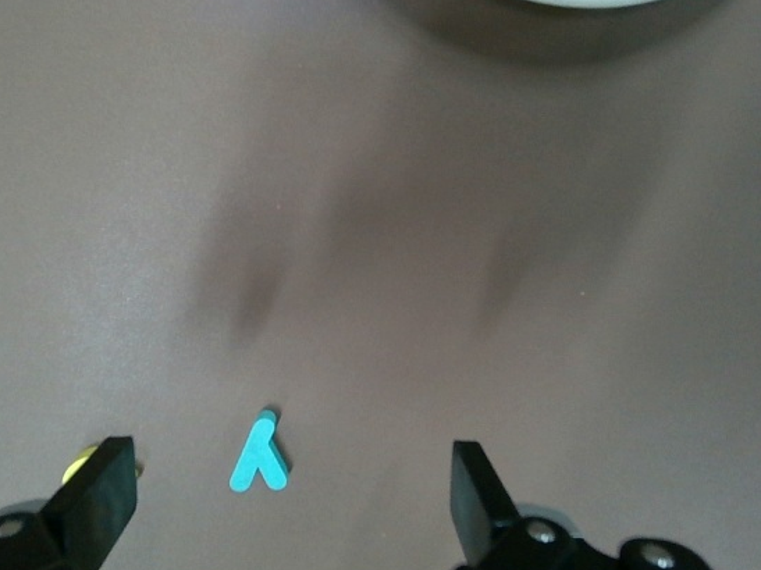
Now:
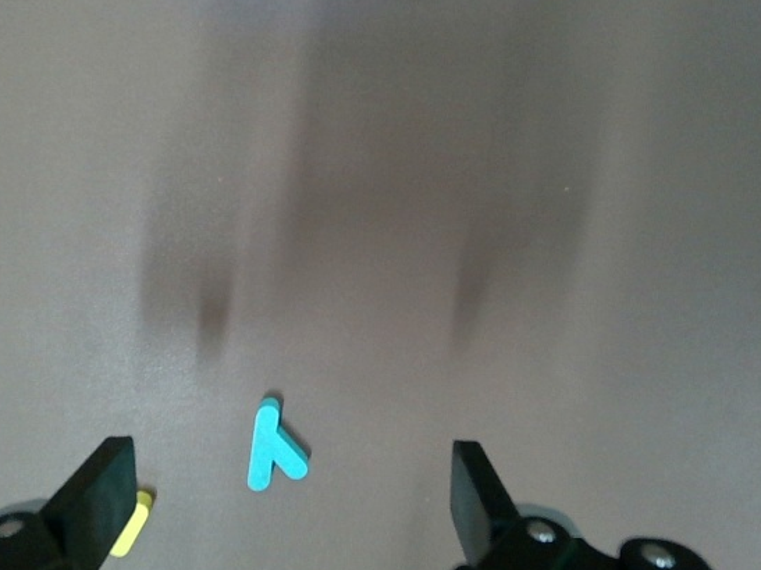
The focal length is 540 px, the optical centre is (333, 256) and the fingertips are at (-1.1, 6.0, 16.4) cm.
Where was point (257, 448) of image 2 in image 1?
[246, 453]
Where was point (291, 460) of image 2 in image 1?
[274, 470]
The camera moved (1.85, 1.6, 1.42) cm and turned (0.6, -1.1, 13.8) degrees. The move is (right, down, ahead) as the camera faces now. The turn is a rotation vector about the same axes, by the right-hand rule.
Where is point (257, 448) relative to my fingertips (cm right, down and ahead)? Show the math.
In image 1: (246, 453)
Lens distortion: small
Without the rotation = (246, 453) rotated by (-0.6, 1.1, -13.8) degrees = (306, 473)
Shift in x = 306 - 257 = 49 px
Pixels from centre = 306 - 333 = -27 px
Depth = (focal length × move right - pixels from centre × move ahead) / shift = (540 × 1.85 - (-27) × 1.42) / 49 = (999 - (-38.34)) / 49 = 1037.34 / 49 = 21.2 cm
Right of the camera = (x - centre x) × depth / focal length = (257 - 333) × 21.2 / 540 = -3.0 cm
Down from the camera = (y - centre y) × depth / focal length = (448 - 256) × 21.2 / 540 = 7.5 cm
From the fingertips = (right, down, depth) - fingertips = (-3.0, 7.5, 21.2) - (-1.1, 6.0, 16.4) = (-1.9, 1.5, 4.8) cm
Between the fingers? no
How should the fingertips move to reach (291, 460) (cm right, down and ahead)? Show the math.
In image 1: (274, 470)
Lens distortion: small
Without the rotation = (274, 470) rotated by (-0.6, 1.1, -13.8) degrees = (338, 483)
Shift in x = 338 - 291 = 47 px
Pixels from centre = 338 - 333 = 5 px
Depth = (focal length × move right - pixels from centre × move ahead) / shift = (540 × 1.85 - 5 × 1.42) / 47 = (999 - 7.1) / 47 = 991.9 / 47 = 21.1 cm
Right of the camera = (x - centre x) × depth / focal length = (291 - 333) × 21.1 / 540 = -1.6 cm
Down from the camera = (y - centre y) × depth / focal length = (460 - 256) × 21.1 / 540 = 8.0 cm
From the fingertips = (right, down, depth) - fingertips = (-1.6, 8.0, 21.1) - (-1.1, 6.0, 16.4) = (-0.5, 2.0, 4.7) cm
Between the fingers? no
